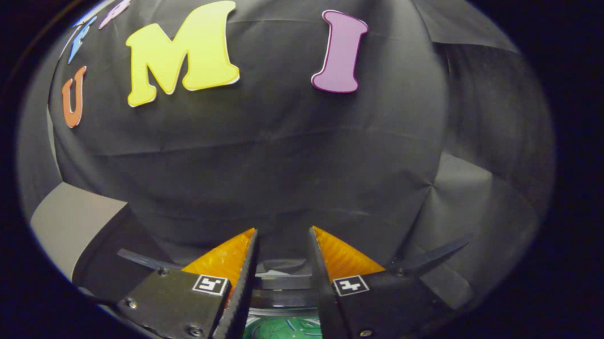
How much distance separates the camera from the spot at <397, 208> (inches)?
Maybe 21.1 in.
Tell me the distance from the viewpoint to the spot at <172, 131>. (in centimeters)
I'd say 39.9 cm.
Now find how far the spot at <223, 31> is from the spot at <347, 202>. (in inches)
Estimated: 26.5 in.
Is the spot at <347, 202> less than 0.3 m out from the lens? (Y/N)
N
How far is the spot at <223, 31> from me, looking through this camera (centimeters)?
The depth is 27.5 cm.
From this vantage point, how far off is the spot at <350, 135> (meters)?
It's roughly 0.471 m from the lens.
